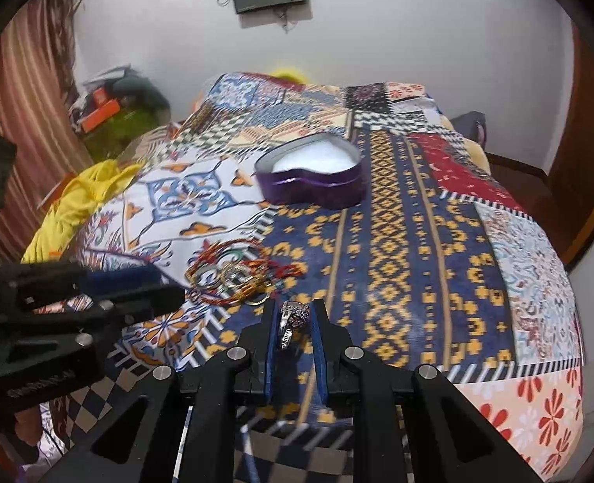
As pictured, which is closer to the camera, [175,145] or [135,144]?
[175,145]

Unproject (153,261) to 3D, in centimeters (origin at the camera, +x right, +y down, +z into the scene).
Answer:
(-10.9, 1.4, 16.0)

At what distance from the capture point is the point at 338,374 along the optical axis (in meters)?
0.070

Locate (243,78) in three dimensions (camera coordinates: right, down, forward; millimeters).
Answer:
(-158, -497, 600)

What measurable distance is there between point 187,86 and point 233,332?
1.769 metres

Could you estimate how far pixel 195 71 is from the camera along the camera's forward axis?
47.53 inches

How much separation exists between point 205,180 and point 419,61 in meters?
1.439

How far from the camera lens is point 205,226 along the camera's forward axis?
0.693ft

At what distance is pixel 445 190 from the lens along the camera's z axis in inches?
7.64

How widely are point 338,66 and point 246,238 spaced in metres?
1.392

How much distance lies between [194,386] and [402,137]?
34.5 centimetres

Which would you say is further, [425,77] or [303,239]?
[425,77]

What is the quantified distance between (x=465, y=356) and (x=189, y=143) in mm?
393

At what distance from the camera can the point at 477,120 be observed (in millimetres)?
930

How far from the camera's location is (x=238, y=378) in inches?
2.66

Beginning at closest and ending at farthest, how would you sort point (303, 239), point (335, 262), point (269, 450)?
1. point (269, 450)
2. point (335, 262)
3. point (303, 239)

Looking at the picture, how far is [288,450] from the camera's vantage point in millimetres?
77

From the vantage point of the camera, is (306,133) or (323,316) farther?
(306,133)

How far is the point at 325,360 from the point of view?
0.247ft

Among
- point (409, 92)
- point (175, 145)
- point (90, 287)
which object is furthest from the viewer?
point (409, 92)

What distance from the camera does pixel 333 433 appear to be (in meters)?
0.083

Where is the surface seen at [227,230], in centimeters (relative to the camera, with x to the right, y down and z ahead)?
(-6.2, -1.0, 20.8)

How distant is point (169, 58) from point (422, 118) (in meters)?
1.624
